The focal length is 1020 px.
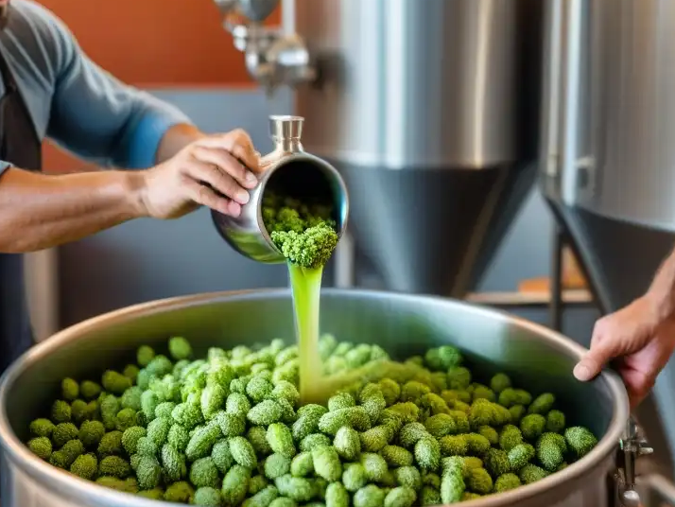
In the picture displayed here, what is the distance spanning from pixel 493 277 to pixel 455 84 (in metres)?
1.24

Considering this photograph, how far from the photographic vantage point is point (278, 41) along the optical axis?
77.9 inches

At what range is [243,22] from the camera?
213cm

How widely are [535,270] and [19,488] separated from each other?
2324mm

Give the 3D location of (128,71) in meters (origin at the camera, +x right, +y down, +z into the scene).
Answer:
(-0.77, -0.67, 3.74)

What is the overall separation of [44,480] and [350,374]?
0.45m

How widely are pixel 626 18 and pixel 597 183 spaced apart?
0.83ft

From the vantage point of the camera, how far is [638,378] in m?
1.16

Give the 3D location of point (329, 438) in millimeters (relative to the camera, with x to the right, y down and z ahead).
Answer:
(-8, 176, 968)

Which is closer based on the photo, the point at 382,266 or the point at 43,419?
the point at 43,419

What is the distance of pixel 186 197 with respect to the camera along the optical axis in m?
1.09

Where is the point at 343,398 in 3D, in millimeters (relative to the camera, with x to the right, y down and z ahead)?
(6, 147, 1032)

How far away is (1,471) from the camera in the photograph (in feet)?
3.03

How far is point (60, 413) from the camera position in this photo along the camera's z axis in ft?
3.62

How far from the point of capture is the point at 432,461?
95cm

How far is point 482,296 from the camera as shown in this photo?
2528 millimetres

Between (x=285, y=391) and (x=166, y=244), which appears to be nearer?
(x=285, y=391)

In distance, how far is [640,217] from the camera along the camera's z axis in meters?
1.53

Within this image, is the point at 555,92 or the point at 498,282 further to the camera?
the point at 498,282

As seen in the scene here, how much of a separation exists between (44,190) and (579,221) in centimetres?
92

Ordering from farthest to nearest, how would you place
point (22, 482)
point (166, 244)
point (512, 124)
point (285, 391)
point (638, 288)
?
1. point (166, 244)
2. point (512, 124)
3. point (638, 288)
4. point (285, 391)
5. point (22, 482)

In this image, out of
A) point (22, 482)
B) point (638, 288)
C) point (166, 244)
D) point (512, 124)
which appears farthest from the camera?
point (166, 244)

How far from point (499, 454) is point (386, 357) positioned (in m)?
0.25
